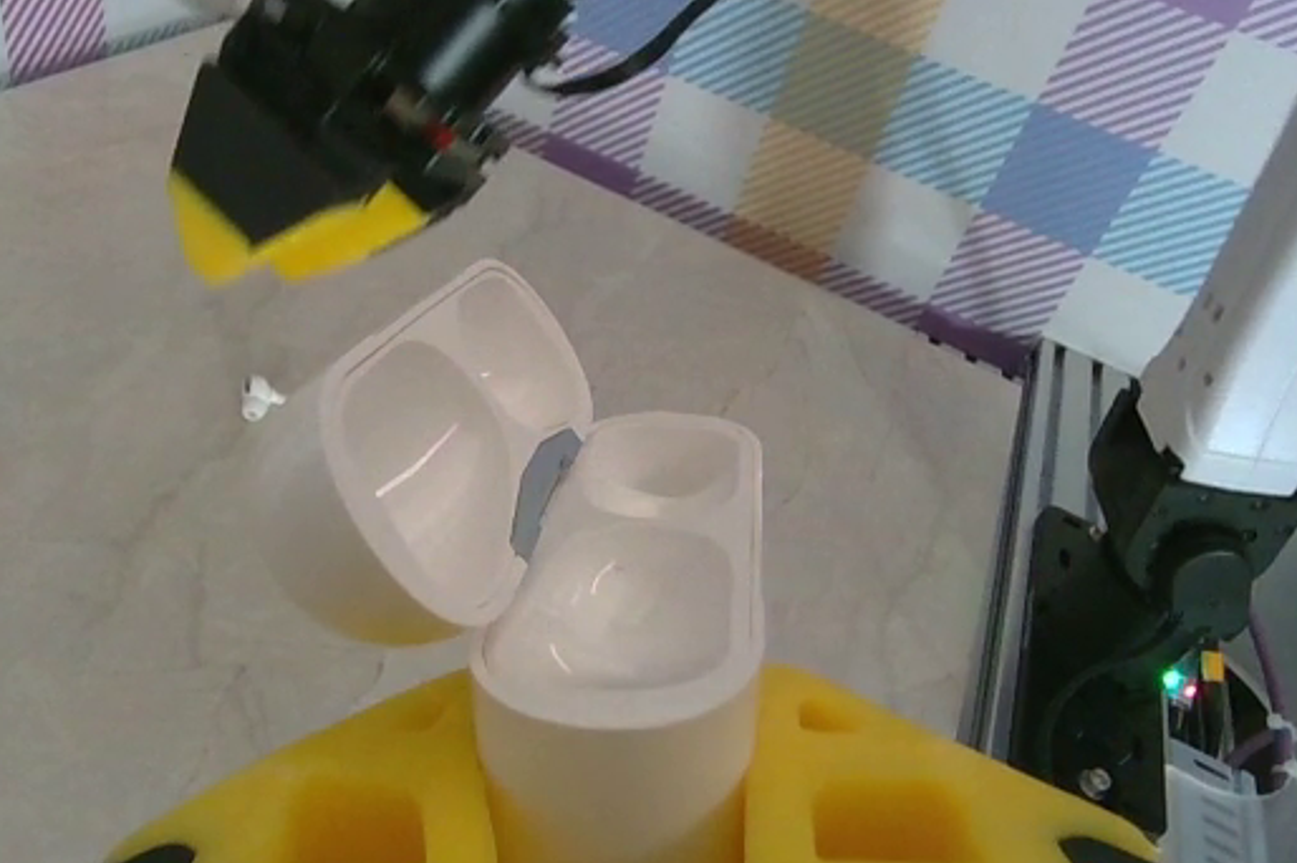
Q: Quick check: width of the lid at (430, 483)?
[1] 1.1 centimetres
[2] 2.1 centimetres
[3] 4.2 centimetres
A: [2] 2.1 centimetres
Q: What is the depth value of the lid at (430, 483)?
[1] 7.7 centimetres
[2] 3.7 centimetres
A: [1] 7.7 centimetres
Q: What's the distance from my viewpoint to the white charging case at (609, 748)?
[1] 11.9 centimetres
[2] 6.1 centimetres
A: [2] 6.1 centimetres
